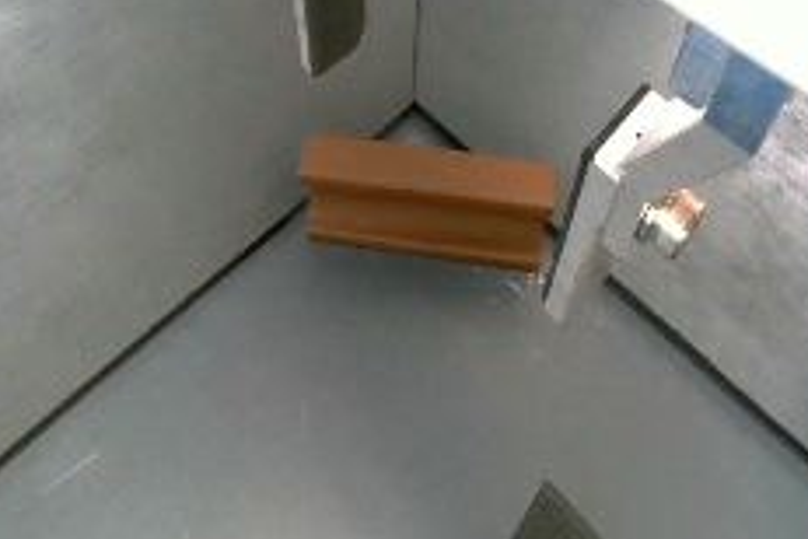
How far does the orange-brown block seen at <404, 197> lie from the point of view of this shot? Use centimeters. 33.1 cm, roughly.
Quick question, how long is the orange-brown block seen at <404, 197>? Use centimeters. My estimate is 14.4 cm.
